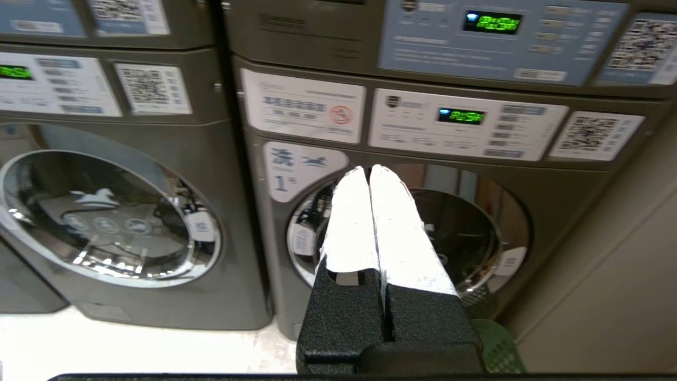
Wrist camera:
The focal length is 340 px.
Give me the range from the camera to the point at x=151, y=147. About 64.3cm.
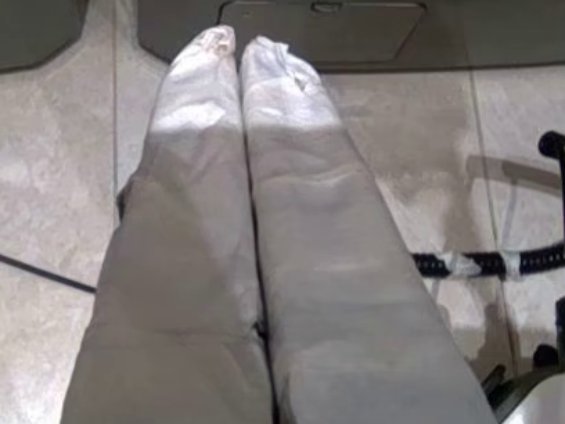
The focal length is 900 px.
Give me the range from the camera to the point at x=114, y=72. About 80.7cm.
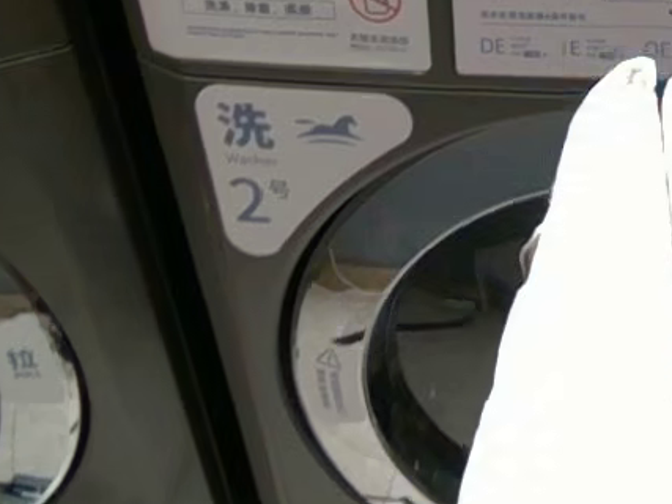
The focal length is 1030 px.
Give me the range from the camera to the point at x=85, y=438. About 100.8cm.
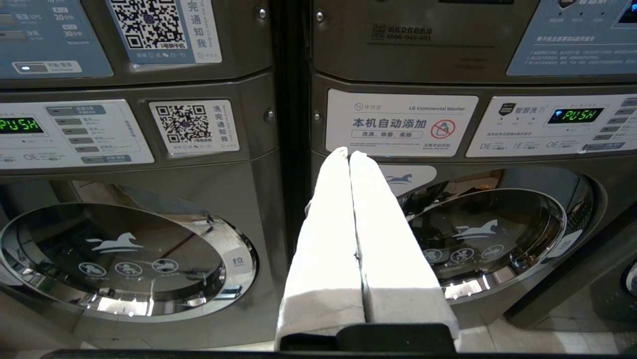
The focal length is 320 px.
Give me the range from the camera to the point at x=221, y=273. About 72.9cm.
